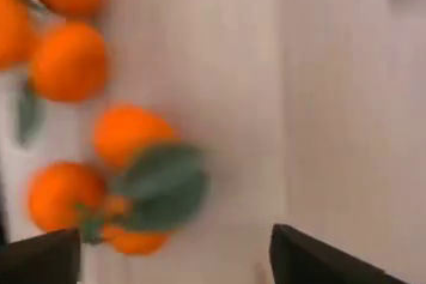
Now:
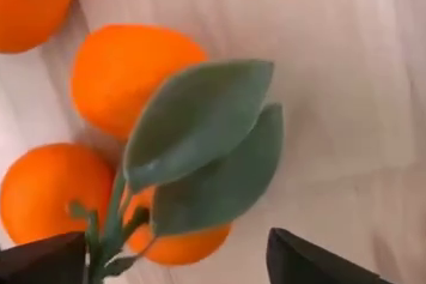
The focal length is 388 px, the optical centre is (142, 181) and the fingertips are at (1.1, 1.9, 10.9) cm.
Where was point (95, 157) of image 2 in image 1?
[94, 176]
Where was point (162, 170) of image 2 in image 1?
[134, 193]
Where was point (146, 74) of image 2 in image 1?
[137, 137]
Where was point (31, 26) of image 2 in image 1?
[75, 91]
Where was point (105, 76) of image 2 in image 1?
[113, 131]
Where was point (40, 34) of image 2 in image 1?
[79, 96]
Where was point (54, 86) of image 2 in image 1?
[78, 127]
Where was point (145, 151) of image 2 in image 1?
[125, 176]
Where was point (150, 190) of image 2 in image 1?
[125, 203]
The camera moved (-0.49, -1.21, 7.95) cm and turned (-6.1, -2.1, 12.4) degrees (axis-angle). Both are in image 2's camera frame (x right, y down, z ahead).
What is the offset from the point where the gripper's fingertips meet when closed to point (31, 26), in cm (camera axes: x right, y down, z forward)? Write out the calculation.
Same point in image 1: (75, 91)
Lens distortion: small
Corrected for the turn = (75, 91) rotated by (6.1, 2.1, -12.4) degrees = (65, 63)
Disparity in y = 63 - 26 = 37 px
Pixels from centre = 63 - 181 = -118 px
Depth = (focal length * move down - pixels from centre * move ahead) / disparity = (388 * (-1.21) - (-118) * 7.95) / 37 = (-469.48 - (-938.1)) / 37 = 468.62 / 37 = 12.7 cm
Right of the camera = (x - centre x) * depth / focal length = (31 - 142) * 12.7 / 388 = -3.6 cm
Down from the camera = (y - centre y) * depth / focal length = (26 - 181) * 12.7 / 388 = -5.1 cm
From the fingertips = (right, down, depth) - fingertips = (-3.6, -5.1, 12.7) - (1.1, 1.9, 10.9) = (-4.7, -7.0, 1.8) cm
If I closed now, would that point be between the fingertips? no
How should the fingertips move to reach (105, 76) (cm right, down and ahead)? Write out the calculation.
Same point in image 1: (113, 131)
Lens distortion: small
Corrected for the turn = (113, 131) rotated by (6.1, 2.1, -12.4) degrees = (112, 95)
Disparity in y = 95 - 76 = 19 px
Pixels from centre = 95 - 181 = -86 px
Depth = (focal length * move down - pixels from centre * move ahead) / disparity = (388 * (-1.21) - (-86) * 7.95) / 19 = (-469.48 - (-683.7)) / 19 = 214.22 / 19 = 11.3 cm
Right of the camera = (x - centre x) * depth / focal length = (105 - 142) * 11.3 / 388 = -1.1 cm
Down from the camera = (y - centre y) * depth / focal length = (76 - 181) * 11.3 / 388 = -3.1 cm
From the fingertips = (right, down, depth) - fingertips = (-1.1, -3.1, 11.3) - (1.1, 1.9, 10.9) = (-2.2, -5.0, 0.4) cm
If I closed now, would that point be between the fingertips? no
